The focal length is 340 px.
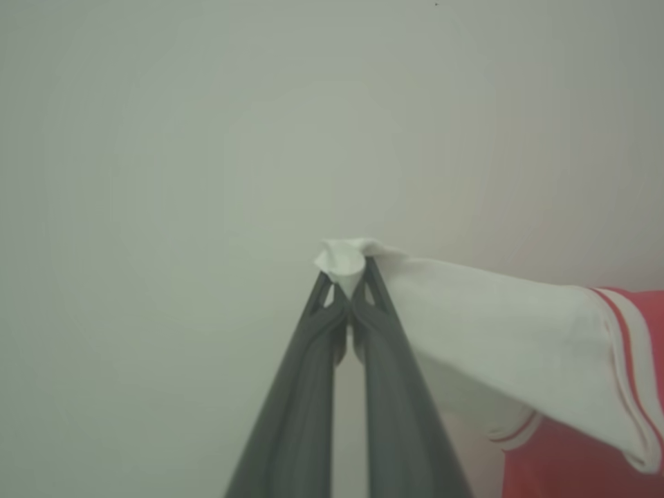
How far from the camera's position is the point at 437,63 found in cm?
25.8

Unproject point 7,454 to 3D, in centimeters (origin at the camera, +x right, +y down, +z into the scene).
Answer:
(-31.8, 20.2, 34.0)

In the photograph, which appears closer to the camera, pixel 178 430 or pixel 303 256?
pixel 303 256

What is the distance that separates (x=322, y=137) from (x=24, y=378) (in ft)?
1.136

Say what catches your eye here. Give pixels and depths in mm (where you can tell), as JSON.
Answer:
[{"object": "garment", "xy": [528, 346]}, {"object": "plain pale wall", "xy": [195, 139], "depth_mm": 276}]

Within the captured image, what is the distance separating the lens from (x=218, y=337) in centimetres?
30.6

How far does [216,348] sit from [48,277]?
0.502 feet

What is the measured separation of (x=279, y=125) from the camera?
272mm

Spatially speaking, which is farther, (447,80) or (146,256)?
(146,256)

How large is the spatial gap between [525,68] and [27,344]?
489 mm

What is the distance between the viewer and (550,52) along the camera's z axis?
25.3 centimetres

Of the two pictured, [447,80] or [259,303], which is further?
[259,303]

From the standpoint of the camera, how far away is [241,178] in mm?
281

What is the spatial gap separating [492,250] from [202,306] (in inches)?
10.02

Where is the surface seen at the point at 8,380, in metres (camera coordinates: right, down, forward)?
(-0.296, 0.121, 0.321)

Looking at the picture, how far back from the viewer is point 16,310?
0.307 metres

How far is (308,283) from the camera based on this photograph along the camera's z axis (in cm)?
29.4

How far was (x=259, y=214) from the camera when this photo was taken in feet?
0.934
